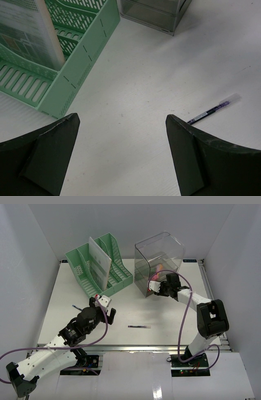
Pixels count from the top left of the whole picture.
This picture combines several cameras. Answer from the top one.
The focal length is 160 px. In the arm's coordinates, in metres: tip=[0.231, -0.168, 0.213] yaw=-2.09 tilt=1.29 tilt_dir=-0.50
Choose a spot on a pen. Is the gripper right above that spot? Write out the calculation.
Pen: at (212, 109)
Where the gripper would land: (133, 145)
Offset right in the image ≈ 0.167 m
Offset up in the image ≈ 0.070 m
Image right, in the arm's axes = (cos(yaw), sin(yaw)) = (cos(-2.09), sin(-2.09)) = (-0.496, -0.868)
Image up, in the arm's axes = (-sin(yaw), cos(yaw)) = (0.868, -0.496)
Move = offset right × image right + offset up × image up = 0.167 × (-0.496, -0.868) + 0.070 × (0.868, -0.496) = (-0.022, -0.180) m
New position = tip + move = (0.231, -0.168) + (-0.022, -0.180) = (0.209, -0.348) m
Length of the move = √((-0.022)² + (-0.180)²) = 0.181 m
Lined up (within 0.02 m)? 0.181 ≥ 0.02, so no
